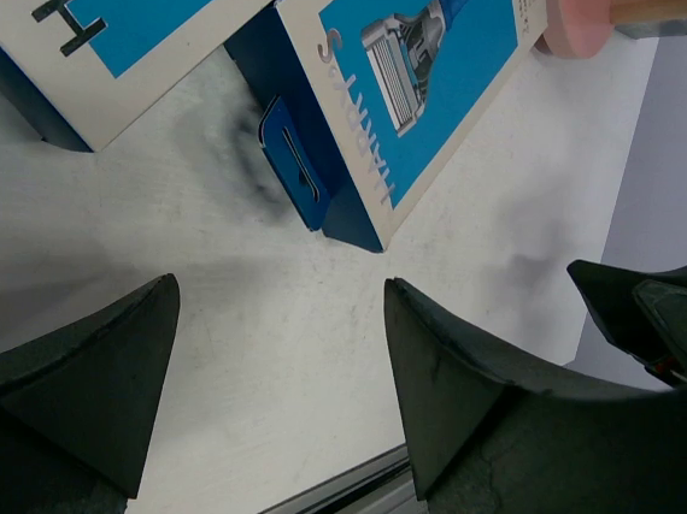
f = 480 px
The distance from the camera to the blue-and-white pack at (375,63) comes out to 0.178m.
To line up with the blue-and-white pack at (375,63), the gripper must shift right.
